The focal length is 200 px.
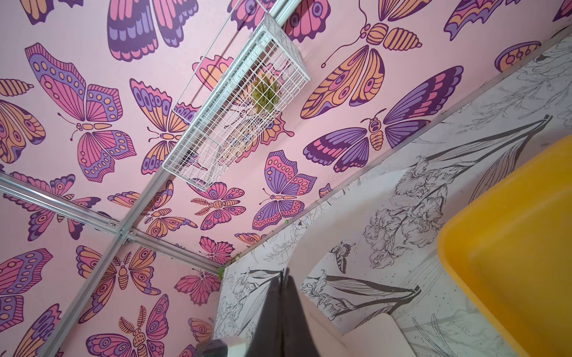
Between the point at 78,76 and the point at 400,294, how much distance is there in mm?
758

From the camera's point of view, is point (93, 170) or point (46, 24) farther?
point (93, 170)

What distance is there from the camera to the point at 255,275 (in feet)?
2.19

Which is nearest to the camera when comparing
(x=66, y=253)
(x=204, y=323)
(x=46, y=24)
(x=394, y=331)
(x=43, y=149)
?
(x=394, y=331)

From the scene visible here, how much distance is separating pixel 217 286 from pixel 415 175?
84.0 centimetres

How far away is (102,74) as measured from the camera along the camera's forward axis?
0.43 metres

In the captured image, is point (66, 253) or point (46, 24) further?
point (66, 253)

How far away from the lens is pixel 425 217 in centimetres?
38.4

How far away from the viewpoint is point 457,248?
29.3 cm

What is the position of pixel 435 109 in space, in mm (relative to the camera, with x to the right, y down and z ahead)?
(370, -147, 481)

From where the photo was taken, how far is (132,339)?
597 millimetres

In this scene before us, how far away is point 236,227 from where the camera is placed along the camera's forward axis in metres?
0.74

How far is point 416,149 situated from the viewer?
0.47 meters

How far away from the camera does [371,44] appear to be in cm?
40.3

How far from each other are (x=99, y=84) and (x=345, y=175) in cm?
63.8

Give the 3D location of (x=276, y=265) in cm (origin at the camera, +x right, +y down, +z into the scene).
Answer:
(-1.5, 26.1, 62.1)

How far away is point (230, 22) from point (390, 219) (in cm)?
48.9

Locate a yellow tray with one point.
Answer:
[510,247]
